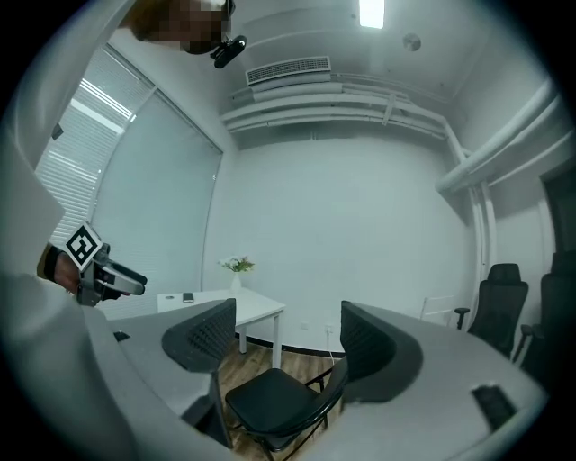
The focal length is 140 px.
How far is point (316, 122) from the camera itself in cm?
163.1

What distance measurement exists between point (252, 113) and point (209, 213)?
1.38 m

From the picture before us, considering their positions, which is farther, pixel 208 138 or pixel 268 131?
pixel 268 131

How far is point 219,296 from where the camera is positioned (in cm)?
98.0

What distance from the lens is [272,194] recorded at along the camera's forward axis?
5.223ft

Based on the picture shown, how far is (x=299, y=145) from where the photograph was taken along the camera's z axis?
63.84 inches

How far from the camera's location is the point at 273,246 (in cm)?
149.4

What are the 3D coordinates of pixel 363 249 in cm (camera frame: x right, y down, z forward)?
(76.0, 15.4, 127.9)

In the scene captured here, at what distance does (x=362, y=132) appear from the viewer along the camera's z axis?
145.7 cm

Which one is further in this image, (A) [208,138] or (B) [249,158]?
(B) [249,158]

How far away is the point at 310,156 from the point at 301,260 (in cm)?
128.4

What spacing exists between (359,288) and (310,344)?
81.3cm

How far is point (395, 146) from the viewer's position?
1.33 m

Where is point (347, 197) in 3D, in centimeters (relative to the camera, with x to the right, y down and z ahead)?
(64.8, -40.7, 138.8)

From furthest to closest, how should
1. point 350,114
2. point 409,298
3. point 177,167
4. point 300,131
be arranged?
point 300,131 > point 350,114 > point 409,298 > point 177,167

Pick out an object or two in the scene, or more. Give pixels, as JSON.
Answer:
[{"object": "seat", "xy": [274, 401]}]

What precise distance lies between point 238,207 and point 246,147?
1.01 meters

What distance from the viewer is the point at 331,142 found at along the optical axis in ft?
5.01
